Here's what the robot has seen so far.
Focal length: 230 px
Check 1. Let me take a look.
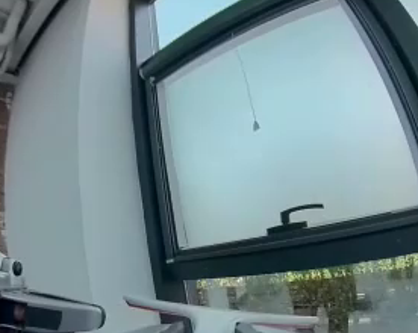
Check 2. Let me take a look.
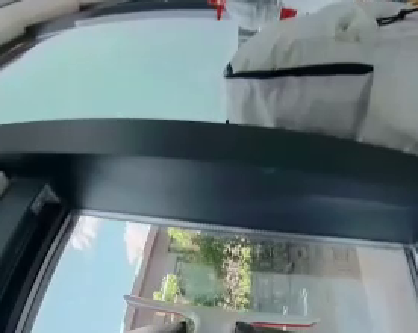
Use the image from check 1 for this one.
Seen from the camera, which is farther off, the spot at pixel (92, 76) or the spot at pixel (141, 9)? The spot at pixel (141, 9) is the more distant one.
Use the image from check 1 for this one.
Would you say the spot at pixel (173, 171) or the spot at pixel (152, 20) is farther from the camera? The spot at pixel (152, 20) is the farther one.
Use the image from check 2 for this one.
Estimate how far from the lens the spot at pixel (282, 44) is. 28.4 cm, roughly.
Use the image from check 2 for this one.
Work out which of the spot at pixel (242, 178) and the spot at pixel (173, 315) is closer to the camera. Closer: the spot at pixel (173, 315)
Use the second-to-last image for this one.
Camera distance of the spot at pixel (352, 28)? I'd say 62.6 cm.
